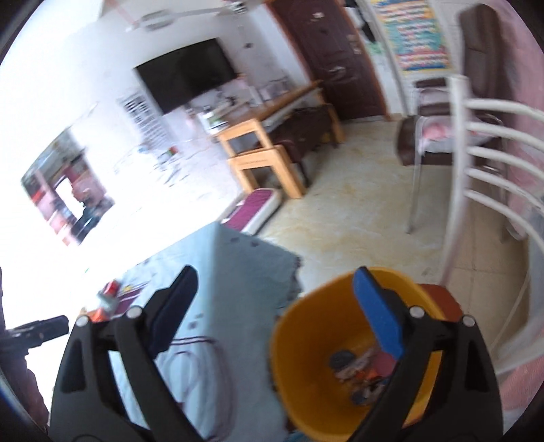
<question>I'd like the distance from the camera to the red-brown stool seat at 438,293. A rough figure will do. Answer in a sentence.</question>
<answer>Along the camera's viewing axis, the red-brown stool seat at 438,293 is 1 foot out.</answer>
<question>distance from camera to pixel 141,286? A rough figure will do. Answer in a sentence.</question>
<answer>In camera coordinates, pixel 141,286 has a depth of 1 foot.</answer>
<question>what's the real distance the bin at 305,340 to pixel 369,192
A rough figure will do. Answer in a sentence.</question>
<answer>The real-world distance between the bin at 305,340 and pixel 369,192 is approximately 4 feet.</answer>
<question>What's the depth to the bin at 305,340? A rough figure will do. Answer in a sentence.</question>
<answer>Relative to the camera, the bin at 305,340 sits at a depth of 1 foot.</answer>
